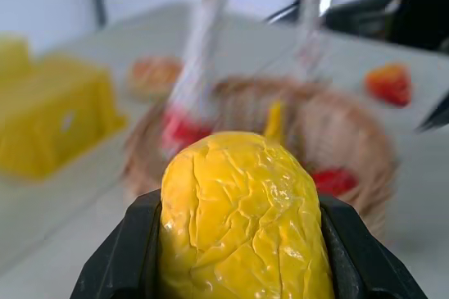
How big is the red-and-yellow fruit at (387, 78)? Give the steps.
True size ≈ 5.6 cm
Opposite edges: (387, 65), (387, 103)
Size in the image = 103 - 65 = 38 px
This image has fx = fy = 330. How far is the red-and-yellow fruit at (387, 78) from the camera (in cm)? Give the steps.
Depth = focal length * true size / size in the image = 330 * 5.6 / 38 = 48.6 cm
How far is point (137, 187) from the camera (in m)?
0.208
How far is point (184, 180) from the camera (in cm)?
7.7
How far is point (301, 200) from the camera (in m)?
0.077
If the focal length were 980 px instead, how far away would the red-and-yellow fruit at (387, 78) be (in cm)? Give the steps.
Depth = focal length * true size / size in the image = 980 * 5.6 / 38 = 144.4 cm
